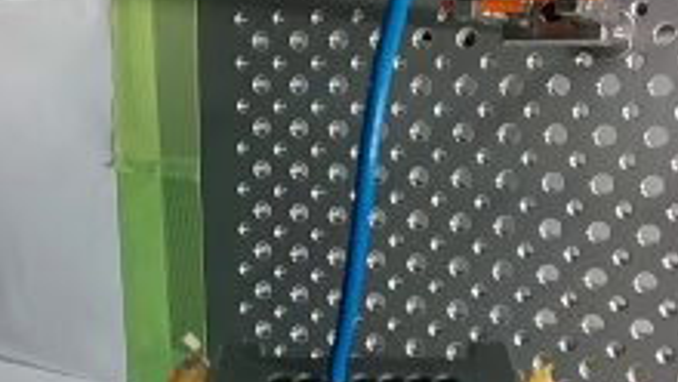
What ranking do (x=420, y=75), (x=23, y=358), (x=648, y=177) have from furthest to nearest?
1. (x=23, y=358)
2. (x=420, y=75)
3. (x=648, y=177)

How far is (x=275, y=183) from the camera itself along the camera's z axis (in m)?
0.45

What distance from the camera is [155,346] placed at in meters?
0.49

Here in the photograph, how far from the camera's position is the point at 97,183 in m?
0.49

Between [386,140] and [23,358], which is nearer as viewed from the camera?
[386,140]

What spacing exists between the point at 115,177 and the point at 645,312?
0.888 feet

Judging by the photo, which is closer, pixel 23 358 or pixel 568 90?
pixel 568 90

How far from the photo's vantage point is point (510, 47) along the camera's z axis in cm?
39.8

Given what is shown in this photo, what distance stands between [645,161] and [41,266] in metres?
0.32

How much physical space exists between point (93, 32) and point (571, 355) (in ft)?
0.93

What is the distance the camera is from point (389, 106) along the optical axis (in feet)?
1.38

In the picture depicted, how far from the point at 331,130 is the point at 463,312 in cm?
10.4

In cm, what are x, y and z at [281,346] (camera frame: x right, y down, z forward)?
(-2.8, 7.7, 45.6)

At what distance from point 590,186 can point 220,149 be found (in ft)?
0.58

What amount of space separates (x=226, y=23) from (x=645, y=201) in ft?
0.69

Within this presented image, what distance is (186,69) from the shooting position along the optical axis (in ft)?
1.51

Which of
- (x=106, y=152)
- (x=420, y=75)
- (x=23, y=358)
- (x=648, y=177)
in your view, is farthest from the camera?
(x=23, y=358)

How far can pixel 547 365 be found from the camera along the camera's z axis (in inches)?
16.07

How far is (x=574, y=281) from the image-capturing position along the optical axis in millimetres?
396

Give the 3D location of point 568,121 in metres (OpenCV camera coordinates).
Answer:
(0.096, -0.029, 0.391)

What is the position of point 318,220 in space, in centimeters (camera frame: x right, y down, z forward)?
(-1.0, 1.4, 44.2)

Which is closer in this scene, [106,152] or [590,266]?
[590,266]

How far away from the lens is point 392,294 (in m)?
0.43
